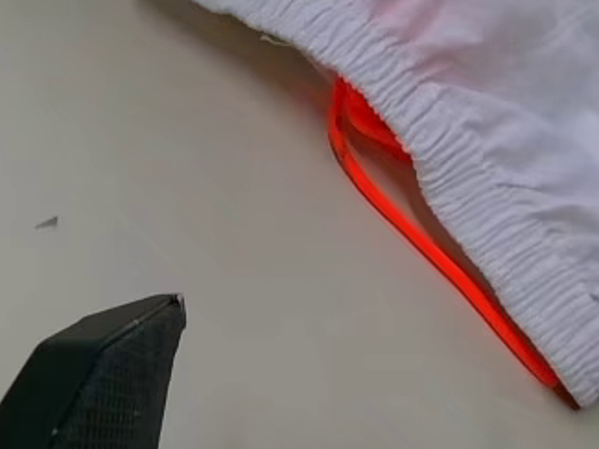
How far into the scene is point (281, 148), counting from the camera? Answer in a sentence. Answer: The estimated depth of point (281, 148) from the camera is 0.231 metres.
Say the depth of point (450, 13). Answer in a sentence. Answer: From the lens, point (450, 13) is about 0.246 metres away.
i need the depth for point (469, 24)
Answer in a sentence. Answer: The camera sees point (469, 24) at a depth of 0.246 metres.
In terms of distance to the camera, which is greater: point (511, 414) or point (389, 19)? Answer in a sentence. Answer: Between point (511, 414) and point (389, 19), the one lying at greater depth is point (389, 19).
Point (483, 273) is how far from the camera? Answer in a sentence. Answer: Along the camera's viewing axis, point (483, 273) is 0.222 metres out.
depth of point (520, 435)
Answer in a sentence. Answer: Point (520, 435) has a depth from the camera of 0.197 metres.
